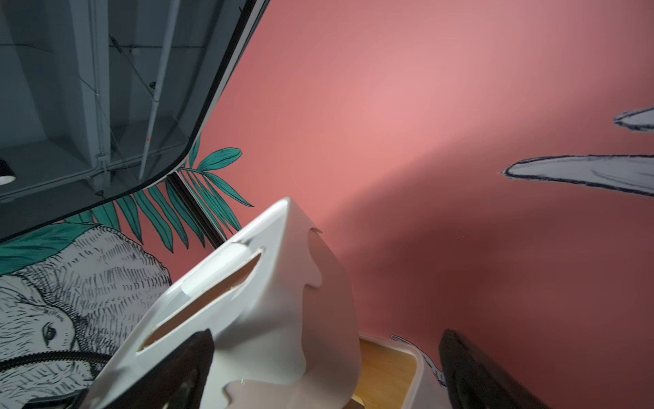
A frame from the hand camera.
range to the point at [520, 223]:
28.4cm
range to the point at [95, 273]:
58.2cm
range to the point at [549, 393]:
36.0cm
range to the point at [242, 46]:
42.8cm
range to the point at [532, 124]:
23.8cm
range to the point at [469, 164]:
29.1cm
